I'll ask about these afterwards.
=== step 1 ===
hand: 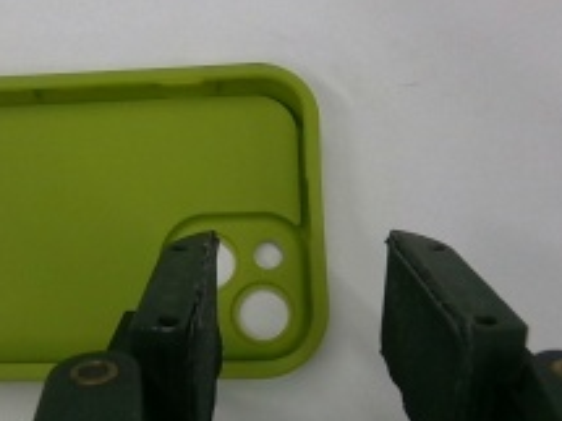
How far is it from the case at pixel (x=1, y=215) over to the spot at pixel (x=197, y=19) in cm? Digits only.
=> 7.4
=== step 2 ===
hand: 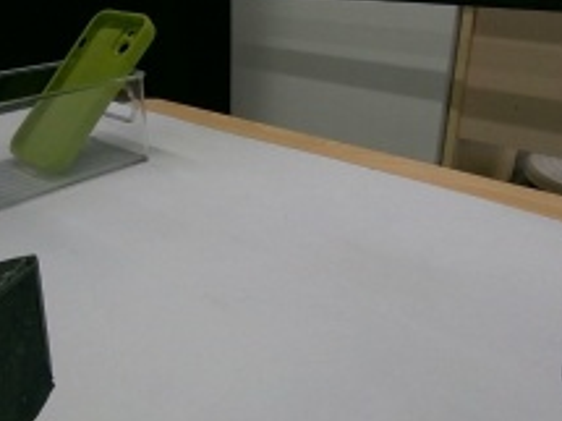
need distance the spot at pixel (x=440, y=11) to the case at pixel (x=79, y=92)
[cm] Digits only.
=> 119.4
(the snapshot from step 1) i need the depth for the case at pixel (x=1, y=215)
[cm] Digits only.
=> 14.3
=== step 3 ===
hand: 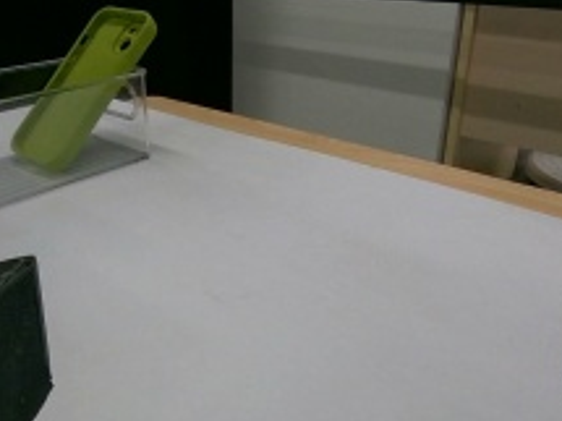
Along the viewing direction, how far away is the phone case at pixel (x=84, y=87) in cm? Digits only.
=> 41.6
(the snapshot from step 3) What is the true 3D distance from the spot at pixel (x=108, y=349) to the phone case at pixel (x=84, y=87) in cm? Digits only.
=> 23.4
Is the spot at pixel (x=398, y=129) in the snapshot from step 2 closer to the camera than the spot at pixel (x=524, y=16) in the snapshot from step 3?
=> No.
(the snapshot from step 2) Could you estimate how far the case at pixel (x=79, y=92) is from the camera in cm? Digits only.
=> 41.6
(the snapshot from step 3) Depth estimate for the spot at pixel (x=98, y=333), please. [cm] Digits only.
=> 26.3
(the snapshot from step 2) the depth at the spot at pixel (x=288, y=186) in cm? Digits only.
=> 43.1
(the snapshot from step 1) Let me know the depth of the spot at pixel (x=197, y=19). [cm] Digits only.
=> 15.9
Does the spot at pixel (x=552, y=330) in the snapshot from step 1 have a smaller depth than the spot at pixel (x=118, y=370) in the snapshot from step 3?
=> Yes.
